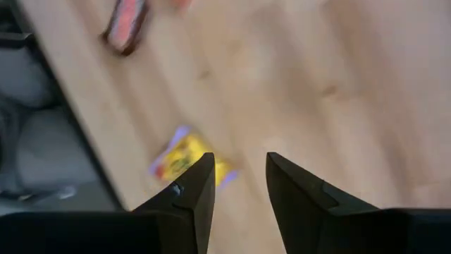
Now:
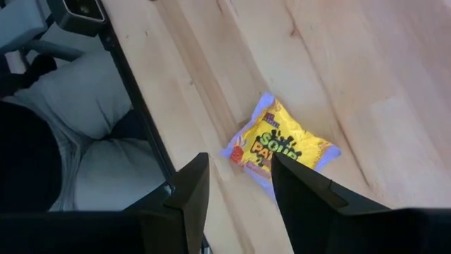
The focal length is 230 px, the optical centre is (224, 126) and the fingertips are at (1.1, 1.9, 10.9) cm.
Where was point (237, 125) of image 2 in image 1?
[160, 148]
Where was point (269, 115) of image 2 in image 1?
[184, 143]
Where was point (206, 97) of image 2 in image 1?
[134, 120]
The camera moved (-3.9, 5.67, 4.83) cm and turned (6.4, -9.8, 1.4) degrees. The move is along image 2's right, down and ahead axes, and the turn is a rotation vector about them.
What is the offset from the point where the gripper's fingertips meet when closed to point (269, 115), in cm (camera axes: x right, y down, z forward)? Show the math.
Match in image 1: (184, 143)
Lens distortion: small
Corrected for the turn = (184, 143) rotated by (-6.4, 9.8, -1.4) degrees = (224, 169)
Disparity in y = 169 − 115 = 54 px
Pixels from centre = 169 − 126 = 43 px
Depth = (focal length × move down − pixels from centre × move ahead) ÷ disparity = (230 × 5.67 − 43 × 4.83) ÷ 54 = (1304.1 − 207.69) ÷ 54 = 1096.41 ÷ 54 = 20.3 cm
Right of the camera = (x − centre x) × depth ÷ focal length = (269 − 224) × 20.3 ÷ 230 = 4.0 cm
Down from the camera = (y − centre y) × depth ÷ focal length = (115 − 126) × 20.3 ÷ 230 = -1.0 cm
From the fingertips = (right, down, depth) − fingertips = (4.0, -1.0, 20.3) − (1.1, 1.9, 10.9) = (2.9, -2.9, 9.4) cm
Would closing now pinch that exact spot? no
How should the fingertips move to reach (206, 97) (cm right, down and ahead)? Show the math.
Match in image 1: (134, 120)
Lens distortion: small
Corrected for the turn = (134, 120) rotated by (-6.4, 9.8, -1.4) degrees = (177, 147)
Disparity in y = 147 − 97 = 50 px
Pixels from centre = 147 − 126 = 21 px
Depth = (focal length × move down − pixels from centre × move ahead) ÷ disparity = (230 × 5.67 − 21 × 4.83) ÷ 50 = (1304.1 − 101.43) ÷ 50 = 1202.67 ÷ 50 = 24.1 cm
Right of the camera = (x − centre x) × depth ÷ focal length = (206 − 224) × 24.1 ÷ 230 = -1.9 cm
Down from the camera = (y − centre y) × depth ÷ focal length = (97 − 126) × 24.1 ÷ 230 = -3.0 cm
From the fingertips = (right, down, depth) − fingertips = (-1.9, -3.0, 24.1) − (1.1, 1.9, 10.9) = (-3.0, -4.9, 13.2) cm
Would closing now pinch that exact spot? no
